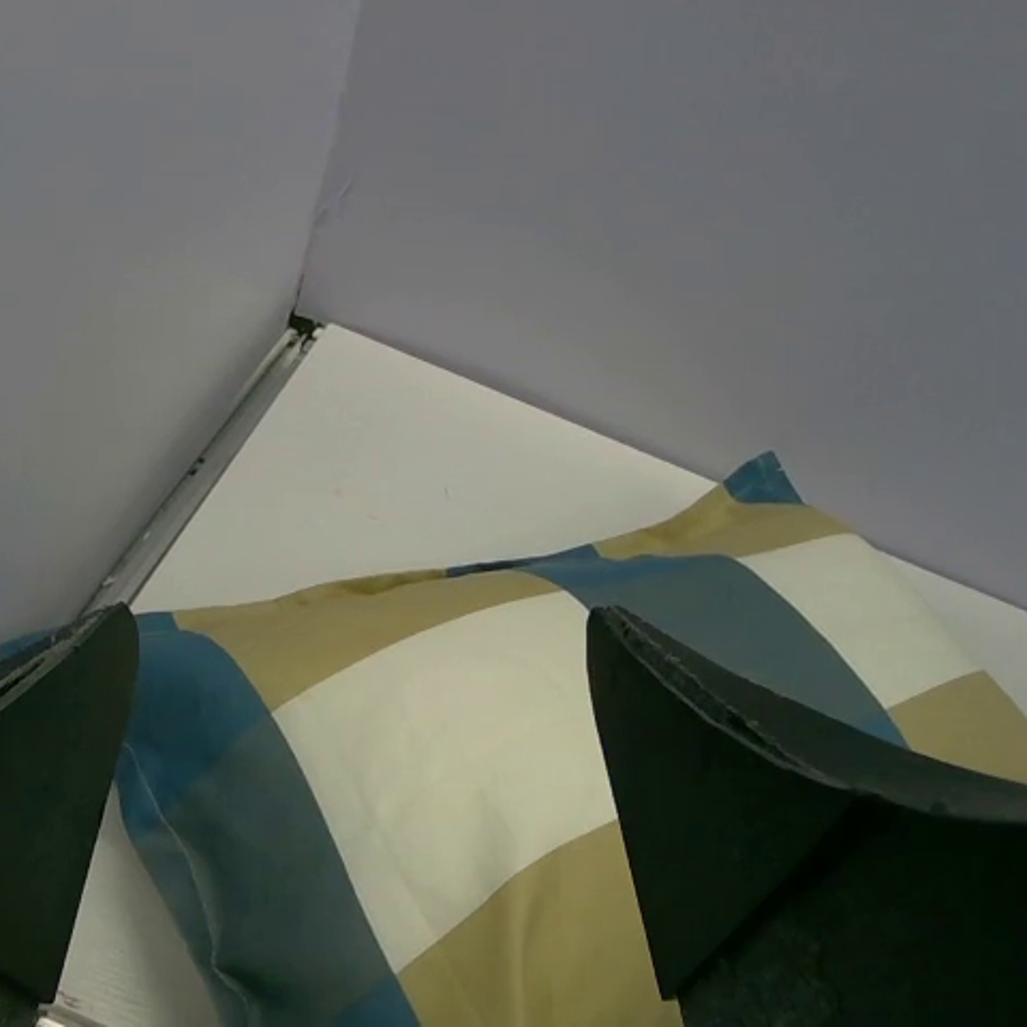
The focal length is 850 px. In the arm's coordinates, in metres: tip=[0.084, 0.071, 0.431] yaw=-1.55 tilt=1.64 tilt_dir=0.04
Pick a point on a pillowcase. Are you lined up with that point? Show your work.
Pillowcase: at (362, 878)
Where the gripper would land if it went straight down: below the image
Gap right in the image ≈ 0.057 m
Gap up in the image ≈ 0.050 m
Image right, in the arm's axes = (cos(yaw), sin(yaw)) = (cos(-1.55), sin(-1.55)) = (0.021, -1.000)
Image up, in the arm's axes = (-sin(yaw), cos(yaw)) = (1.000, 0.021)
Move = gap right · image right + gap up · image up = 0.057 · (0.021, -1.000) + 0.050 · (1.000, 0.021) = (0.051, -0.056) m
Target = tip + move = (0.084, 0.071) + (0.051, -0.056) = (0.135, 0.015) m
Length of the move = √(0.051² + (-0.056)²) = 0.076 m
Lined up (within 0.02 m)? 0.076 ≥ 0.02, so no
